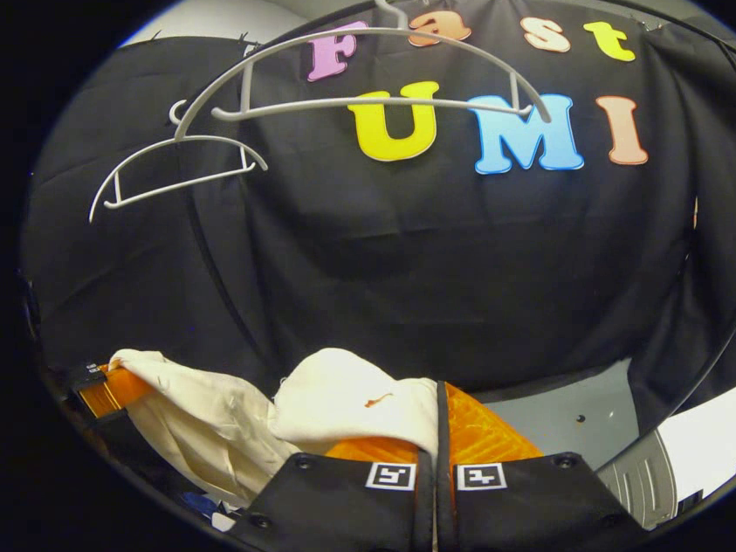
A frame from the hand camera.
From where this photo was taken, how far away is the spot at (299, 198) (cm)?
94.0 centimetres

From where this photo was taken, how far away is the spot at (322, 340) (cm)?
114.0 centimetres

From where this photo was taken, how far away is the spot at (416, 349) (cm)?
106.4 centimetres

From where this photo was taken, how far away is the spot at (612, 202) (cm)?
60.6 centimetres

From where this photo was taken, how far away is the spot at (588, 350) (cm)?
92.9 centimetres

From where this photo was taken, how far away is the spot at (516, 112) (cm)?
22.1 centimetres

